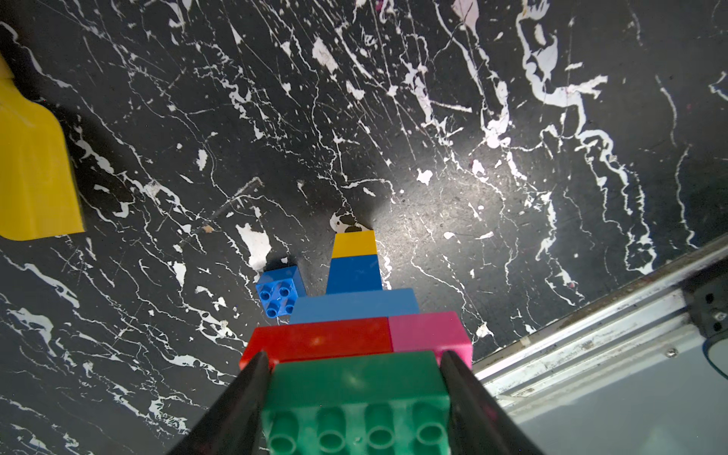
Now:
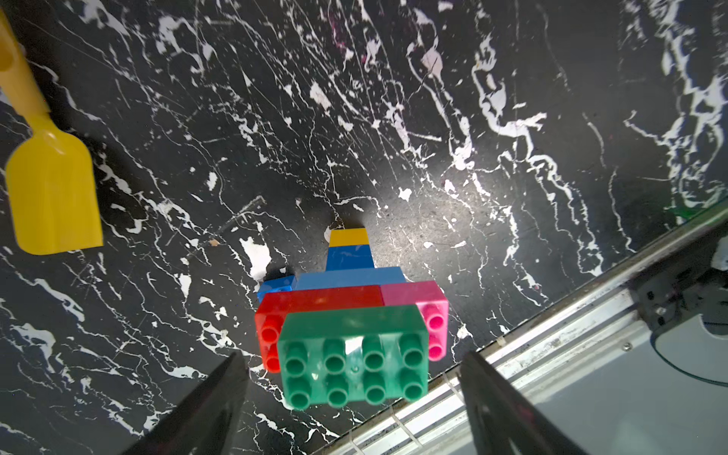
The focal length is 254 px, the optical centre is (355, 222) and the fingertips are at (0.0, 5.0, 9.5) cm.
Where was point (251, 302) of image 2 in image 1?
[251, 293]
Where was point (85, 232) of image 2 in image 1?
[66, 217]
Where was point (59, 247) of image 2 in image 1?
[41, 233]
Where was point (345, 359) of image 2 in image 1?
[345, 433]
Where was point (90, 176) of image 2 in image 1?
[65, 153]
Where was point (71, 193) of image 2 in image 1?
[47, 173]
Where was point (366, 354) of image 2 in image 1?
[371, 429]
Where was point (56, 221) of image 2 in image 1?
[34, 205]
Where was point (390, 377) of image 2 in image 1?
[401, 446]
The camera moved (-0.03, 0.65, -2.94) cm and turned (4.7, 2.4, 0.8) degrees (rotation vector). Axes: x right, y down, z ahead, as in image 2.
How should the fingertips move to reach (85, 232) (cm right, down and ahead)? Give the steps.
Same point in image 1: (66, 217)
Lens distortion: small
Without the rotation = (66, 217) rotated by (-4.7, -2.4, -0.8) degrees = (40, 242)
Disparity in x = 40 - 85 = -45 px
Pixels from centre = 40 - 355 = -315 px
Depth = (focal length · move right - pixels from centre · move ahead) / disparity = (254 · (-0.03) - (-315) · (-2.94)) / (-45) = (-7.62 - 926.1) / (-45) = -933.72 / (-45) = 20.7 cm
Right of the camera ≈ -22.2 cm
Down from the camera ≈ 0.7 cm
From the fingertips = (right, down, depth) - fingertips = (-22.2, 0.7, 20.7) - (0.0, 5.0, 9.5) = (-22.2, -4.3, 11.2) cm
If I closed now, would that point be between the fingertips? no
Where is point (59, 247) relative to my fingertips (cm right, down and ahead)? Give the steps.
Same point in image 1: (41, 233)
Lens distortion: small
Without the rotation = (41, 233) rotated by (-4.7, -2.4, -0.8) degrees = (10, 260)
Disparity in x = 10 - 59 = -49 px
Pixels from centre = 10 - 355 = -345 px
Depth = (focal length · move right - pixels from centre · move ahead) / disparity = (254 · (-0.03) - (-345) · (-2.94)) / (-49) = (-7.62 - 1014.3) / (-49) = -1021.92 / (-49) = 20.9 cm
Right of the camera ≈ -24.5 cm
Down from the camera ≈ 1.9 cm
From the fingertips = (right, down, depth) - fingertips = (-24.5, 1.9, 20.9) - (0.0, 5.0, 9.5) = (-24.5, -3.1, 11.4) cm
If I closed now, would that point be between the fingertips? no
